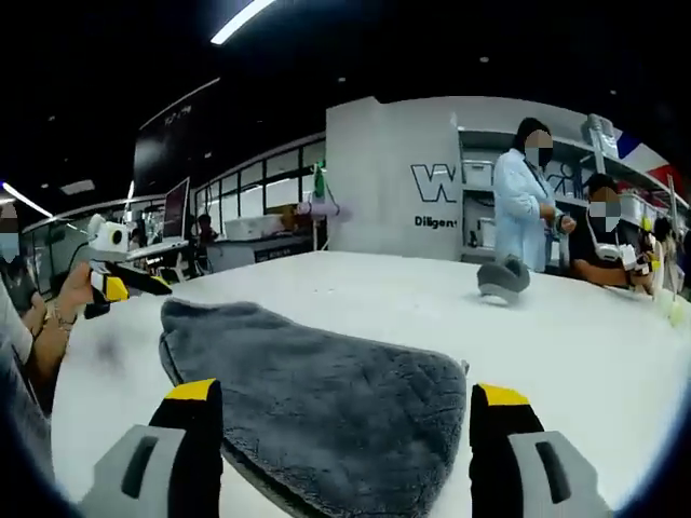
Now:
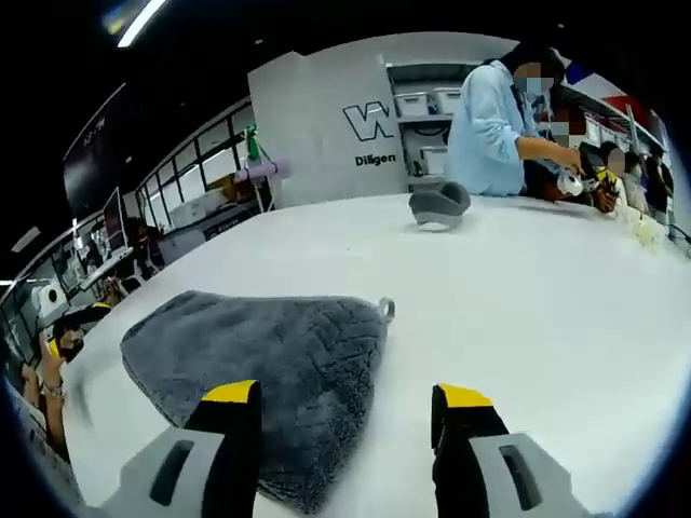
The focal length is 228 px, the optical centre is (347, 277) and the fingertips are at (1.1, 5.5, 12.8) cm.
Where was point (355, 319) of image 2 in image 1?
[448, 376]
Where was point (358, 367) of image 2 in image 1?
[453, 420]
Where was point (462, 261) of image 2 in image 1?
[523, 337]
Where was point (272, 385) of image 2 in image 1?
[357, 426]
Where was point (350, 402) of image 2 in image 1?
[443, 451]
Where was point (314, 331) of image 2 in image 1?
[407, 380]
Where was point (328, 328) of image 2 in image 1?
[423, 380]
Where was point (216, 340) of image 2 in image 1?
[288, 364]
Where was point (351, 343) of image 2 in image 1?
[447, 398]
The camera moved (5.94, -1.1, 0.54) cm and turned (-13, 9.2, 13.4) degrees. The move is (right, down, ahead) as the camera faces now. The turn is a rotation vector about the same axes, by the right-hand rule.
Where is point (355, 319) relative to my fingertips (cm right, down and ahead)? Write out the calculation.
In image 1: (448, 376)
Lens distortion: too large to triangulate
Estimated depth ≈ 17.8 cm
Right of the camera = (x - centre x) * depth / focal length = (355 - 347) * 17.8 / 228 = 0.6 cm
Down from the camera = (y - centre y) * depth / focal length = (319 - 277) * 17.8 / 228 = 3.3 cm
Offset = (right, down, depth) - fingertips = (0.6, 3.3, 17.8) - (1.1, 5.5, 12.8) = (-0.5, -2.2, 5.0) cm
Between the fingers? no
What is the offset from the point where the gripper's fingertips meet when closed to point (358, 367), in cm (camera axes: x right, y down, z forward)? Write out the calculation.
In image 1: (453, 420)
Lens distortion: too large to triangulate
Estimated depth ≈ 14.3 cm
Right of the camera ≈ 0.8 cm
Down from the camera ≈ 5.9 cm
Offset = (right, down, depth) - fingertips = (0.8, 5.9, 14.3) - (1.1, 5.5, 12.8) = (-0.3, 0.4, 1.5) cm
Between the fingers? no
